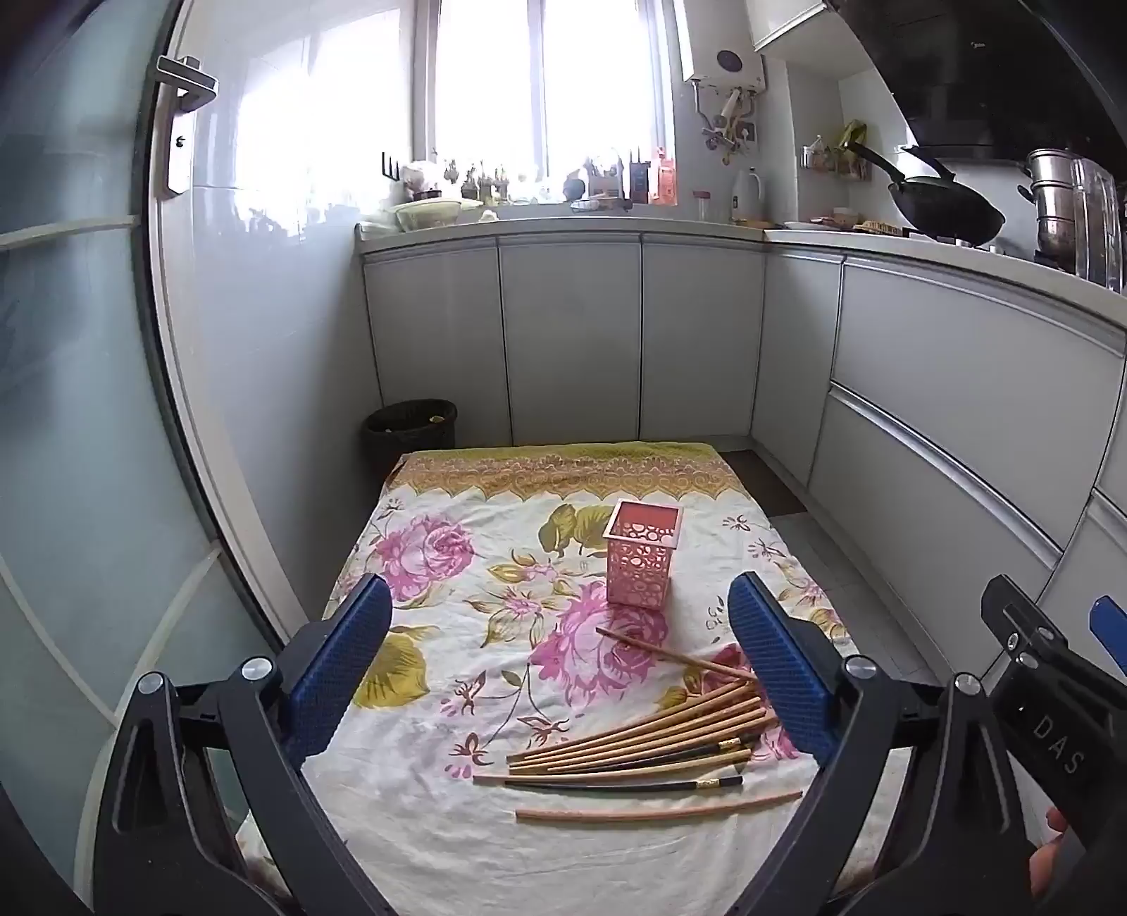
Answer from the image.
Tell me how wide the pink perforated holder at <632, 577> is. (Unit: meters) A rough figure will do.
0.07 meters.
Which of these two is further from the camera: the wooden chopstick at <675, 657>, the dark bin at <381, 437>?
The dark bin.
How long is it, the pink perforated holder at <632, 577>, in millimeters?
119 millimeters.
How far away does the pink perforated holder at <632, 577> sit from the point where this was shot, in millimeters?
460 millimeters.
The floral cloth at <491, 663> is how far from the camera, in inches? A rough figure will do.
16 inches.
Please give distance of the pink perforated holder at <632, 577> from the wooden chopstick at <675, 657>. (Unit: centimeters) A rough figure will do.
10 centimeters.
